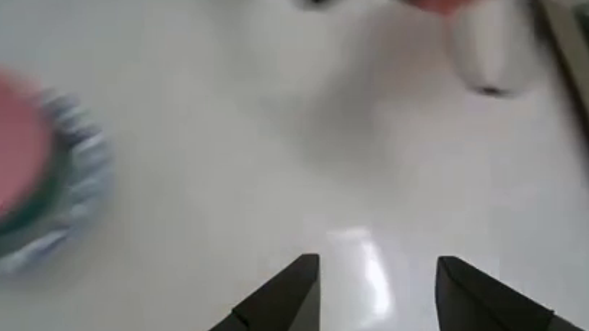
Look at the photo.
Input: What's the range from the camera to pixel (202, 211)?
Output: 495 millimetres.
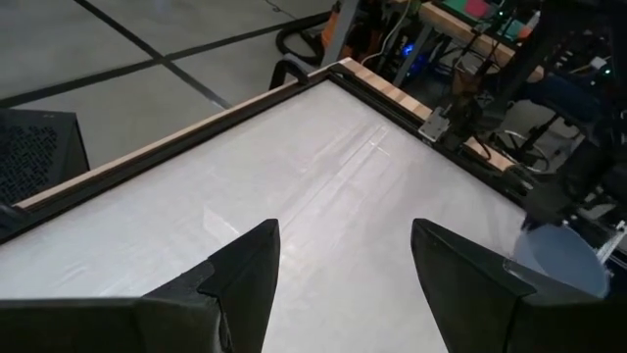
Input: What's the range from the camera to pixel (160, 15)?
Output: 2497 millimetres.
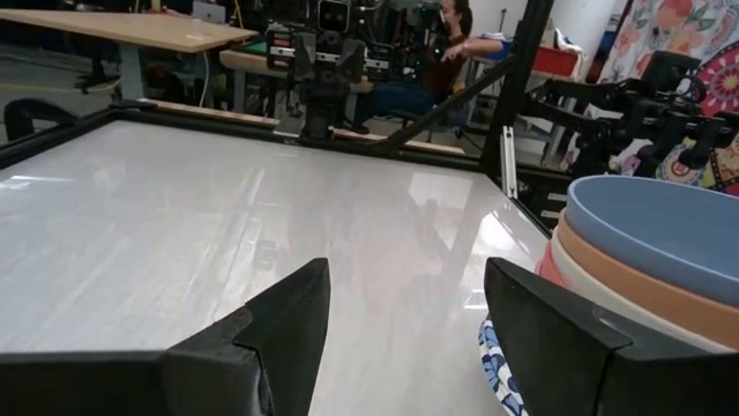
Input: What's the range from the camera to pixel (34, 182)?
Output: 445 millimetres.
